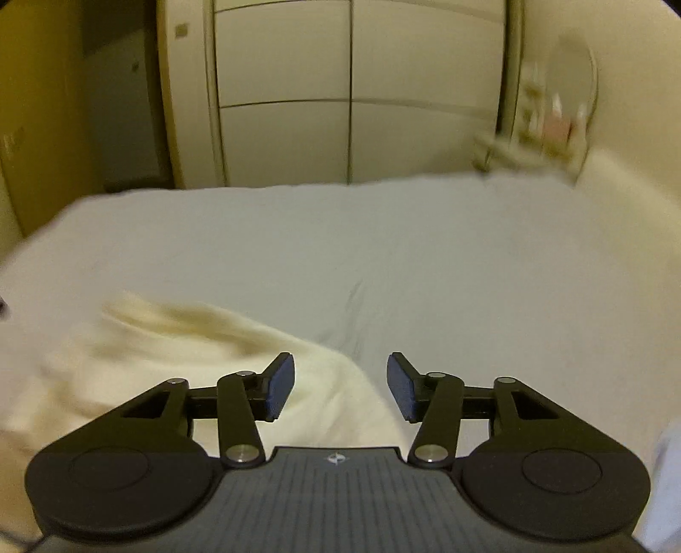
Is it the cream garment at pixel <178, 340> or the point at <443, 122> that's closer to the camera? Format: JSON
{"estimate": "cream garment at pixel <178, 340>"}
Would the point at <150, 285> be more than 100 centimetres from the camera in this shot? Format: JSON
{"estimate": false}
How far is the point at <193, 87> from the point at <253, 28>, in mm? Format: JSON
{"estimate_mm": 504}
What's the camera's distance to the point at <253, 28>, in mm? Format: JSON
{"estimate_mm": 1249}
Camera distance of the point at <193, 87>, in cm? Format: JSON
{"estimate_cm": 145.5}
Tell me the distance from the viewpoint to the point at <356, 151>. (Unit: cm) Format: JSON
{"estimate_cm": 181.9}
